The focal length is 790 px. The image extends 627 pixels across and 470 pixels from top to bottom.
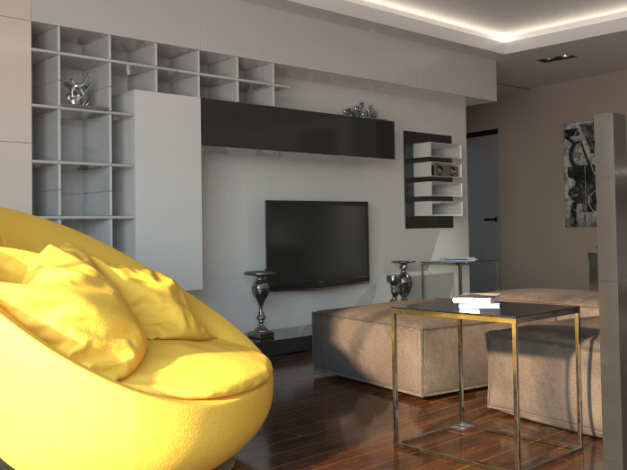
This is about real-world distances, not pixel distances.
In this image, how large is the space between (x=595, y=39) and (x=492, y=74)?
111cm

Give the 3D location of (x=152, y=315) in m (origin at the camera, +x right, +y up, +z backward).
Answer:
(-0.65, -0.32, -3.23)

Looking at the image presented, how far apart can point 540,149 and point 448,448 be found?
6.52 meters

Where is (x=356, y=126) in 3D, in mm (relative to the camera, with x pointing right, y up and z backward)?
(347, 874, -6278)

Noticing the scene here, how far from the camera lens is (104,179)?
4915 mm

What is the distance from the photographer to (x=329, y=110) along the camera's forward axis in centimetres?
660

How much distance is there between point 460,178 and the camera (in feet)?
25.6

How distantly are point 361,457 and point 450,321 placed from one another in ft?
4.08

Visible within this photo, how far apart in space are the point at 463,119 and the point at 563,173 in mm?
1703

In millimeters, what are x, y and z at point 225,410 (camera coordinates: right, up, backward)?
(-283, -566, -2600)

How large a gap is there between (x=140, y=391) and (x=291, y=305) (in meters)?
3.95

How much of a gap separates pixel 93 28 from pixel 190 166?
3.44 ft

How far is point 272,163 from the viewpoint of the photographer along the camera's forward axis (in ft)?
20.3

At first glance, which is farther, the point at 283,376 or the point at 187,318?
the point at 283,376

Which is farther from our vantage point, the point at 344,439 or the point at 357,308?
the point at 357,308

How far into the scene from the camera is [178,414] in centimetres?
242

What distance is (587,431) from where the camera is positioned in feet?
10.7

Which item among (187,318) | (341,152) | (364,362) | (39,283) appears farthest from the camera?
(341,152)

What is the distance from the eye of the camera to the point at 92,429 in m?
2.32

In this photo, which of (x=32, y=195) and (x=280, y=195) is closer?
(x=32, y=195)

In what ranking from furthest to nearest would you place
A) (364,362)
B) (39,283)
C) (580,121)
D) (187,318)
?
(580,121) > (364,362) > (187,318) > (39,283)

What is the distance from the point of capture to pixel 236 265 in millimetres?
5960

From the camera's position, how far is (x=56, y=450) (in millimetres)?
2378
